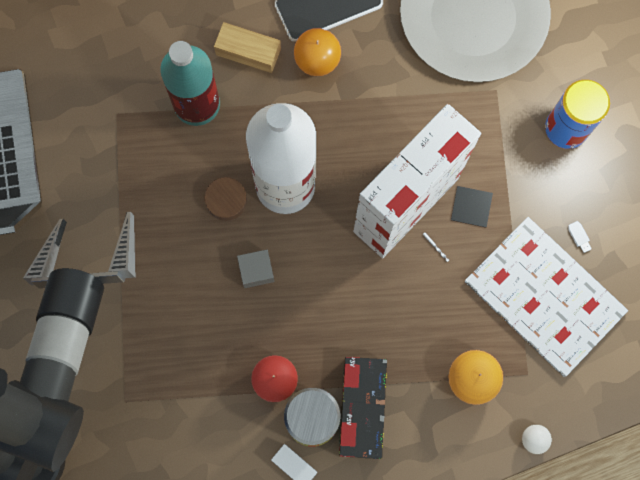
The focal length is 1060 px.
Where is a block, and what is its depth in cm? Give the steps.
Position in the image: (247, 47)
Edges: (218, 38), (277, 57)
Apparent size = sqrt((277 - 218)^2 + (57 - 38)^2) = 62 px
True size ≈ 9.3 cm
Depth = focal length * true size / apparent size = 1060 * 9.3 / 62 = 159.0 cm
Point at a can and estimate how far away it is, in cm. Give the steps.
Position in the image: (577, 113)
Edges: (559, 100), (595, 127)
Apparent size = sqrt((595 - 559)^2 + (127 - 100)^2) = 45 px
True size ≈ 6.2 cm
Depth = focal length * true size / apparent size = 1060 * 6.2 / 45 = 146.0 cm
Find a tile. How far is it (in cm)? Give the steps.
Position in the image: (471, 206)
Edges: (454, 203), (489, 210)
Apparent size = sqrt((489 - 454)^2 + (210 - 203)^2) = 36 px
True size ≈ 5.3 cm
Depth = focal length * true size / apparent size = 1060 * 5.3 / 36 = 156.1 cm
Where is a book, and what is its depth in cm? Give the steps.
Position in the image: (546, 296)
Edges: (496, 249), (595, 343)
Apparent size = sqrt((595 - 496)^2 + (343 - 249)^2) = 137 px
True size ≈ 19.3 cm
Depth = focal length * true size / apparent size = 1060 * 19.3 / 137 = 149.3 cm
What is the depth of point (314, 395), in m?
1.396
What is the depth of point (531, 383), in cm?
151.1
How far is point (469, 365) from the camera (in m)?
1.449
